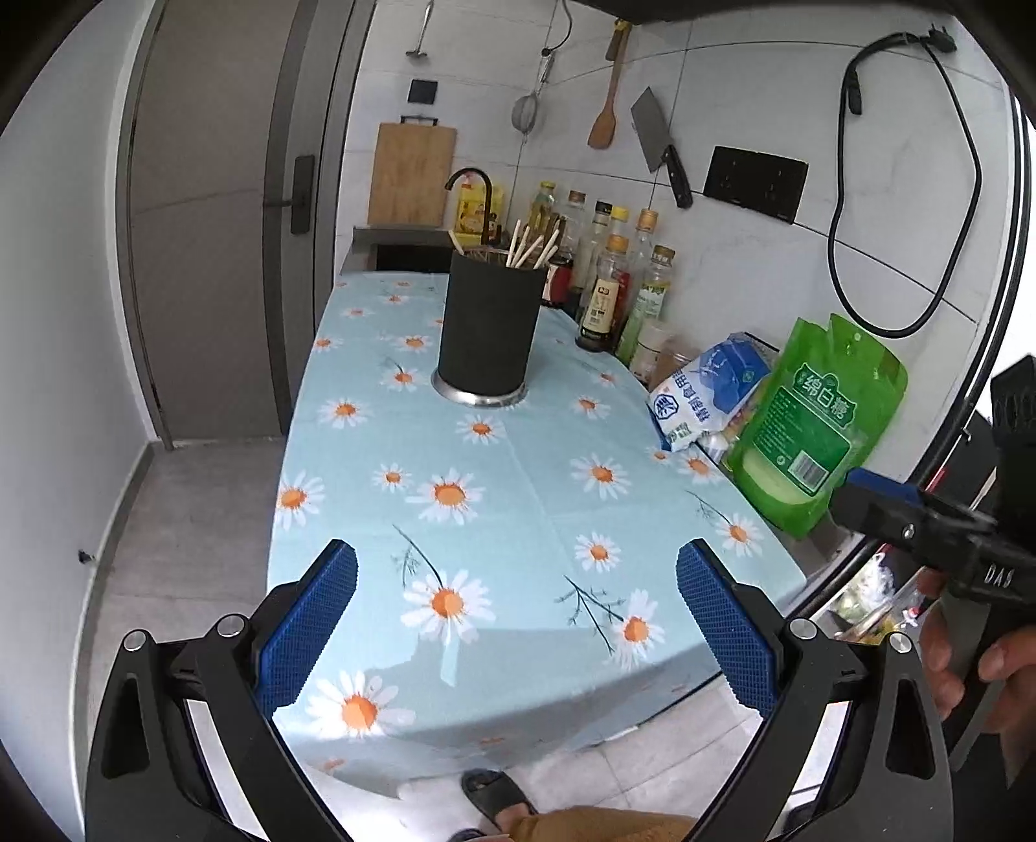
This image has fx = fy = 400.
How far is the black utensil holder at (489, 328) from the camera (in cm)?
44.8
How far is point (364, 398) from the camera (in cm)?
42.5
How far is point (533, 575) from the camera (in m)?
0.28
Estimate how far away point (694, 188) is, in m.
0.50
